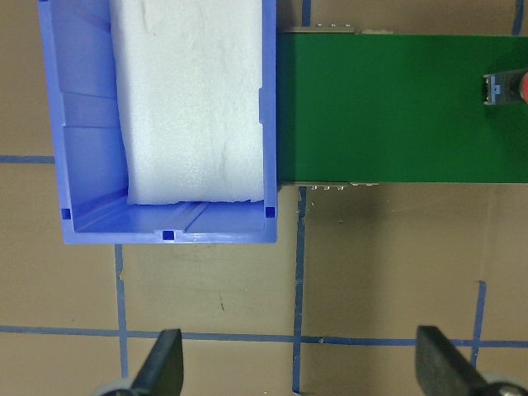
(1) how do i move the hand so it points straight at the red button near (507, 89), left/right and up/down
Use centimeters. Roughly is fine.
Solution: right 21, then up 14
(2) How far forward must the end effector still travel before its fingertips come level with the red button near (507, 89) (centimeters)? Roughly is fine.
Solution: 22
